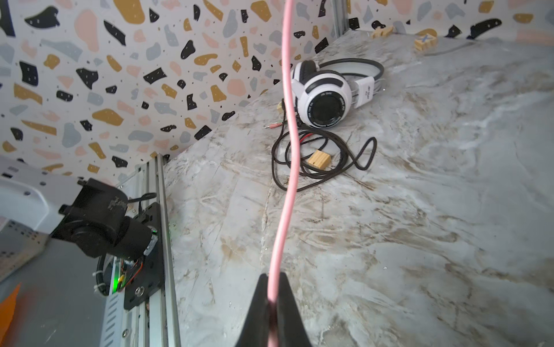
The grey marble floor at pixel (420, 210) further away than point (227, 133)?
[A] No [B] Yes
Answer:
A
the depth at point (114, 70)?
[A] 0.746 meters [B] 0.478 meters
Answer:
B
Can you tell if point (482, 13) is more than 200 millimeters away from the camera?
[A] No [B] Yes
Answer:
B
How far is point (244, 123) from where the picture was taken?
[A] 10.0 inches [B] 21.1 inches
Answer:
B
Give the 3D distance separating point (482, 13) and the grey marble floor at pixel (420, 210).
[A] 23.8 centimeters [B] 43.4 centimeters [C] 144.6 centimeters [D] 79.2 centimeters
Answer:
B
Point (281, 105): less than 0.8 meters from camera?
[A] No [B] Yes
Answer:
B
